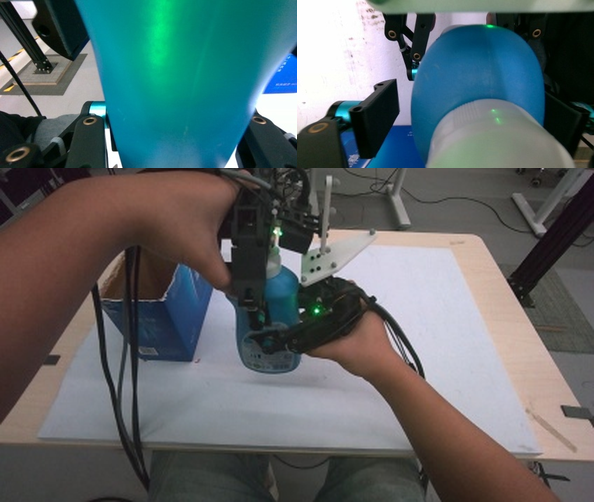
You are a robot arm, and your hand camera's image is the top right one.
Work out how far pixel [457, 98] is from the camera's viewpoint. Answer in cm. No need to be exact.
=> approximately 6 cm
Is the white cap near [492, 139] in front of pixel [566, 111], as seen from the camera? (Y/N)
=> Y
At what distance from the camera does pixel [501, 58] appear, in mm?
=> approximately 65 mm
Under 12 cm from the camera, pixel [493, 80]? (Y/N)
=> Y
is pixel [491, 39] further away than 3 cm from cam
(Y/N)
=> Y
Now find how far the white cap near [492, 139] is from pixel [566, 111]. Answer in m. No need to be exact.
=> approximately 0.05 m
